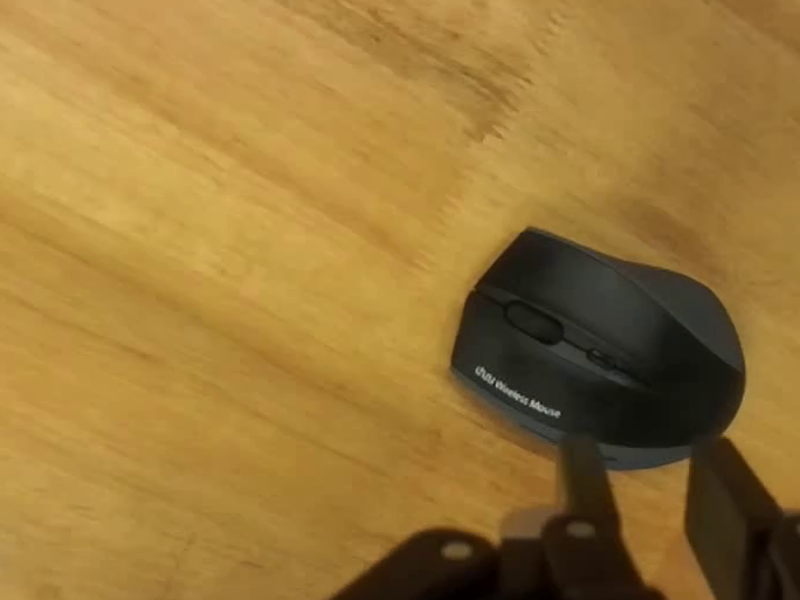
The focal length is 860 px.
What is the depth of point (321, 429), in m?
0.29
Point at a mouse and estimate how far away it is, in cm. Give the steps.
Pixel: (594, 349)
Endpoints: (462, 313), (741, 400)
Span in the image = sqrt((741 - 462)**2 + (400 - 313)**2) = 292 px
True span ~ 9.8 cm
Depth = focal length * true span / span in the image = 860 * 9.8 / 292 = 28.9 cm
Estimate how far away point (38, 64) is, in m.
0.25
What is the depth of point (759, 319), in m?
0.31
